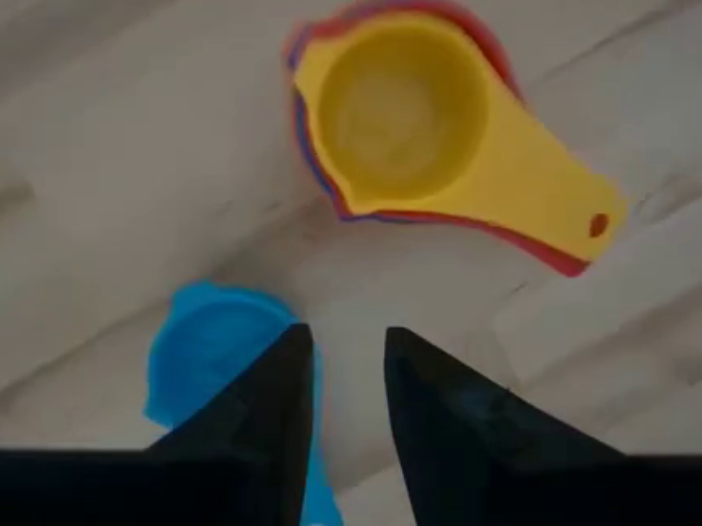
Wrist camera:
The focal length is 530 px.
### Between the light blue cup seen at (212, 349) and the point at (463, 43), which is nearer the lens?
The point at (463, 43)

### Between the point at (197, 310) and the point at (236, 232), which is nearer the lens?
The point at (197, 310)

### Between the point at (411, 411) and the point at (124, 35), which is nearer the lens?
The point at (411, 411)

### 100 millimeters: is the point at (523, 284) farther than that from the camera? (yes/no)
Yes

